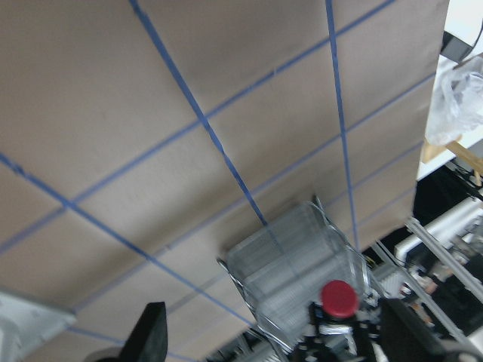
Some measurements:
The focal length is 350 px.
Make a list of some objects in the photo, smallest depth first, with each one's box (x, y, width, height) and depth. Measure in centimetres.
- clear plastic bag: [426, 57, 57, 89]; 90.2 cm
- wooden block: [421, 139, 25, 25]; 111.9 cm

